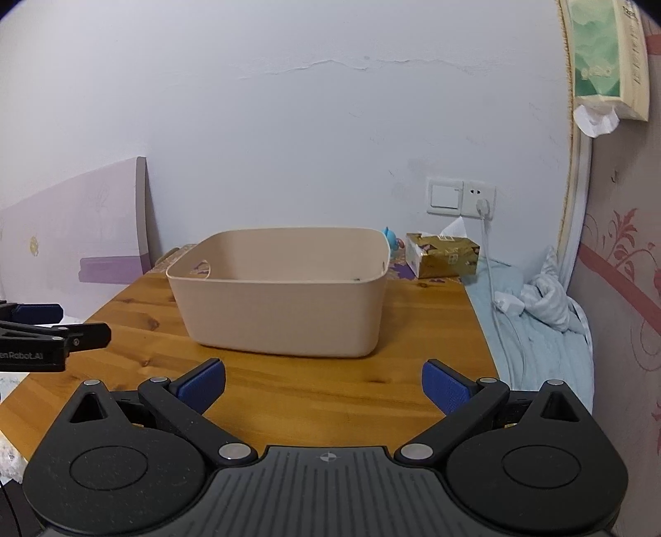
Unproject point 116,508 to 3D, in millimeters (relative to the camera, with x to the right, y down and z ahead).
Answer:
(-37, 37, 33)

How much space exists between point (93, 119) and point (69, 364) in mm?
853

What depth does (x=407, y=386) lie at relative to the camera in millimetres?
347

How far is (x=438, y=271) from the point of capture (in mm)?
584

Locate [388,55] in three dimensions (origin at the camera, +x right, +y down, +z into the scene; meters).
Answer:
(0.135, -0.537, 0.544)

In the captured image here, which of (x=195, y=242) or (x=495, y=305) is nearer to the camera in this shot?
(x=495, y=305)

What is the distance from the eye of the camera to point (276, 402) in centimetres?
33.3

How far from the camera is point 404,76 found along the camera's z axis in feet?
1.849

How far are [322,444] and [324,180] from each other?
1.987 ft

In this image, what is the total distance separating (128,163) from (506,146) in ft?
3.365

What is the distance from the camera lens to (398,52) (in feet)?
1.755

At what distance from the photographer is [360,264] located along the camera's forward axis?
0.516 meters

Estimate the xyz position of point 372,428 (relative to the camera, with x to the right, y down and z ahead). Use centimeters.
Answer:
(4.5, 14.2, 29.7)

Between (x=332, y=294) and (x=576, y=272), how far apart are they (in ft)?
2.329

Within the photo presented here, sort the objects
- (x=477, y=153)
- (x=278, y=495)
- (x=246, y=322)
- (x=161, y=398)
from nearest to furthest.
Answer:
1. (x=278, y=495)
2. (x=161, y=398)
3. (x=246, y=322)
4. (x=477, y=153)

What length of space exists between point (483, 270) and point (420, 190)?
0.793ft

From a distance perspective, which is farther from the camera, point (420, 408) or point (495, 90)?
point (495, 90)

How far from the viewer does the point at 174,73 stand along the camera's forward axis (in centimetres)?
61.2

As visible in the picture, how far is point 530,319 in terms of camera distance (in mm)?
552

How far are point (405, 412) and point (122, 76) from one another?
112.3 cm

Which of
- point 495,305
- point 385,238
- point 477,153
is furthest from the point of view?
point 477,153

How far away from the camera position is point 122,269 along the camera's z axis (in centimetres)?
80.6
